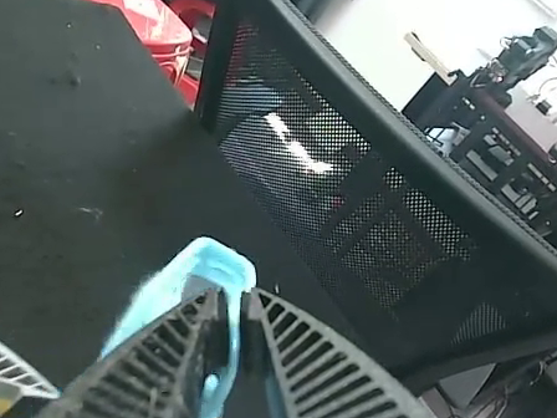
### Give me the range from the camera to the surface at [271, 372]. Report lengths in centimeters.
10.6

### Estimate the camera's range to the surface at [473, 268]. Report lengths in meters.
0.499

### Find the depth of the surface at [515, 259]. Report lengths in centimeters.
46.8

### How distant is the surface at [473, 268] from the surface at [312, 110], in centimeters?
20.8

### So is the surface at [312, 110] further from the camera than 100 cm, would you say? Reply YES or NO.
NO

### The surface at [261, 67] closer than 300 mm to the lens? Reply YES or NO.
NO

